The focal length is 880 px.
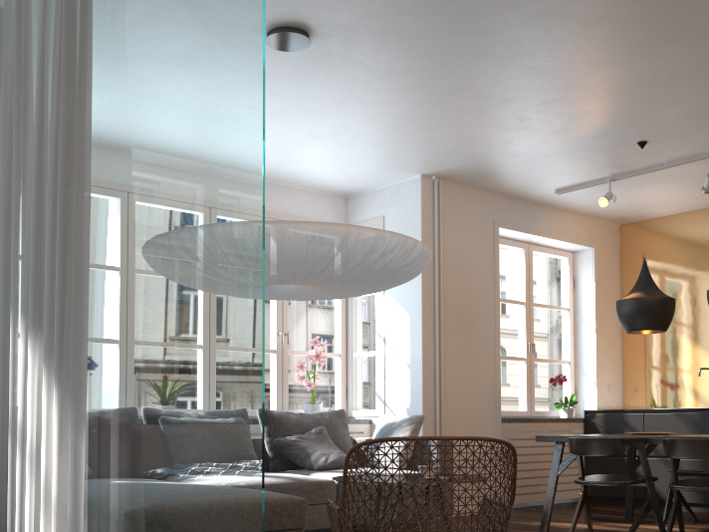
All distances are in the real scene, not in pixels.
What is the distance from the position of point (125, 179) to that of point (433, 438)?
153cm

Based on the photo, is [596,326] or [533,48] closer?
[533,48]

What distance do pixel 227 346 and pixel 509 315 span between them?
5130 centimetres

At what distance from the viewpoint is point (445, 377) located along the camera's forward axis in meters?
7.18

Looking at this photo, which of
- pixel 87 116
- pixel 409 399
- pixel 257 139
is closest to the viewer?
pixel 257 139

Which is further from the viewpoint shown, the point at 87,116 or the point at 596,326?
the point at 596,326

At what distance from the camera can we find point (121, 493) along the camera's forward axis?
325 cm

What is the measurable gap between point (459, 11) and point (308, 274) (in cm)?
152

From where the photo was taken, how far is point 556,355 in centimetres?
5390

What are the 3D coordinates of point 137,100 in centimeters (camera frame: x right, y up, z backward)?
(-81, 61, -343)

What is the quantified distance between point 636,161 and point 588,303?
211 centimetres

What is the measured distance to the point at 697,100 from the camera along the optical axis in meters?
5.67

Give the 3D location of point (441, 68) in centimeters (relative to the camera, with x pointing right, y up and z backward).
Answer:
(50, 112, -520)

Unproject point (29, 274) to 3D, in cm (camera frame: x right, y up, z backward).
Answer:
(-141, -4, -389)

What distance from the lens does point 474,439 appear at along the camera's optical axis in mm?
3194

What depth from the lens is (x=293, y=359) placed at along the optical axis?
55.6m

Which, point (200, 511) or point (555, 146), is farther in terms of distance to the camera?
point (555, 146)

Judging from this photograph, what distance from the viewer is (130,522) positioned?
3.17m

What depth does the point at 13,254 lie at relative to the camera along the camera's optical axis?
398cm

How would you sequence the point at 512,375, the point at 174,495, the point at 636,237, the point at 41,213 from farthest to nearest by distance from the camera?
the point at 512,375 > the point at 636,237 > the point at 41,213 > the point at 174,495

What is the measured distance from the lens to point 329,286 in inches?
174

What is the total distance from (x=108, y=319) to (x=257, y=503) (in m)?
1.23

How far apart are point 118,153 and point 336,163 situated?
3.60 m
